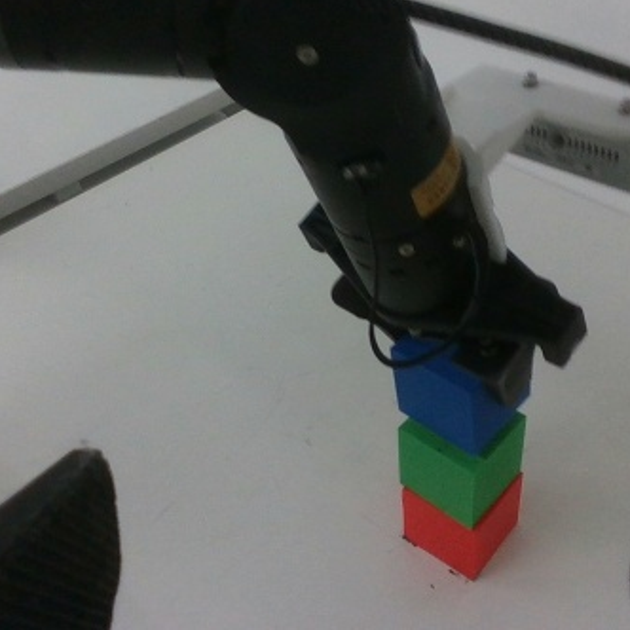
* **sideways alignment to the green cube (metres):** right: 0.062
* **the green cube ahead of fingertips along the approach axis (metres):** 0.289
